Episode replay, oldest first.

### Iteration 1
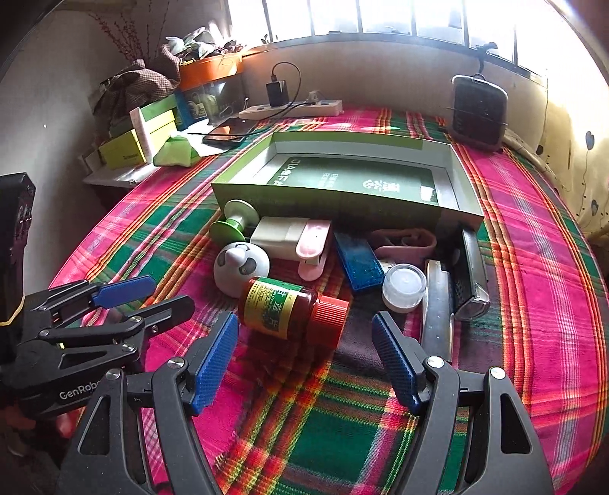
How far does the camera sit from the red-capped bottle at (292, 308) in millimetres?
Measured from the camera, the red-capped bottle at (292, 308) is 113mm away.
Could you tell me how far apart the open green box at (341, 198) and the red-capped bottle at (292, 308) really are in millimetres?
The distance separating the open green box at (341, 198) and the red-capped bottle at (292, 308) is roughly 96mm.
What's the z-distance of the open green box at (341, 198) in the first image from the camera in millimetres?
In camera coordinates, the open green box at (341, 198) in the first image has a depth of 171mm.
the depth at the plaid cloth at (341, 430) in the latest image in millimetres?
As far as I can tell, the plaid cloth at (341, 430) in the latest image is 93mm from the camera.

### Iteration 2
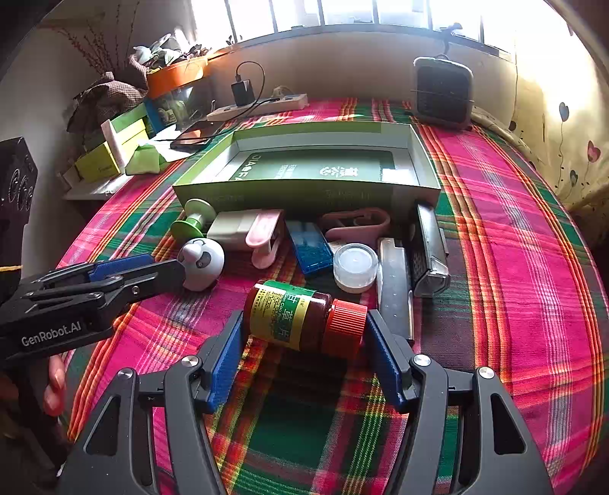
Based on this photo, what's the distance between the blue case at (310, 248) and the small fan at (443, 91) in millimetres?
Straight-line distance, the blue case at (310, 248) to the small fan at (443, 91): 381mm.
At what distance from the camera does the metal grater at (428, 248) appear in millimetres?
The metal grater at (428, 248) is at a depth of 122mm.
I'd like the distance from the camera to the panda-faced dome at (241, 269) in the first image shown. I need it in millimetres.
The depth of the panda-faced dome at (241, 269) in the first image shown is 153mm.

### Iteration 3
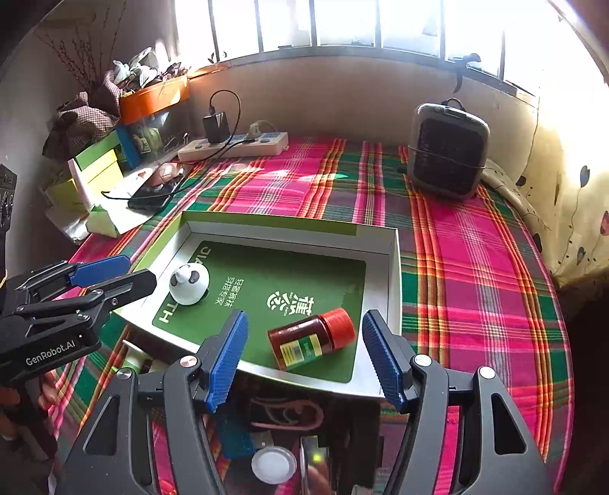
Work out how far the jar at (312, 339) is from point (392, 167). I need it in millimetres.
The real-world distance between the jar at (312, 339) and point (392, 167) is approximately 336mm.
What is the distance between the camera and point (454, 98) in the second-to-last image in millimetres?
Along the camera's viewing axis, point (454, 98) in the second-to-last image is 269mm out.
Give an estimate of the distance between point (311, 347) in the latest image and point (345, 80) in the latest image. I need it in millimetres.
In the real scene, point (311, 347) in the latest image and point (345, 80) in the latest image are separated by 510mm, point to point.
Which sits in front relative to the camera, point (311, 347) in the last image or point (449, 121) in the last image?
In the comparison between point (311, 347) in the last image and point (449, 121) in the last image, the closer to the camera is point (311, 347) in the last image.
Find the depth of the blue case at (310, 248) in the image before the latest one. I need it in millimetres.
The blue case at (310, 248) in the image before the latest one sits 152mm from the camera.
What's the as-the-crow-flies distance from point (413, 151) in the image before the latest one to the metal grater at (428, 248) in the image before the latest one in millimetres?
The segment joining point (413, 151) in the image before the latest one and the metal grater at (428, 248) in the image before the latest one has a length of 159mm.
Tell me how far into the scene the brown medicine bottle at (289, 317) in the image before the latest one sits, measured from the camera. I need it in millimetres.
Seen from the camera, the brown medicine bottle at (289, 317) in the image before the latest one lies at a depth of 102mm.
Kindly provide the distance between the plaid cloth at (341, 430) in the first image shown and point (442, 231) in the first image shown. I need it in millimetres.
A string stretched from the plaid cloth at (341, 430) in the first image shown to point (442, 231) in the first image shown would measure 153mm.
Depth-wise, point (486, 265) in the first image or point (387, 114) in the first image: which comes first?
Checking point (486, 265) in the first image against point (387, 114) in the first image, the one with less depth is point (486, 265) in the first image.
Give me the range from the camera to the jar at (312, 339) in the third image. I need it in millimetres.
The distance between the lens and the jar at (312, 339) in the third image is 144mm.
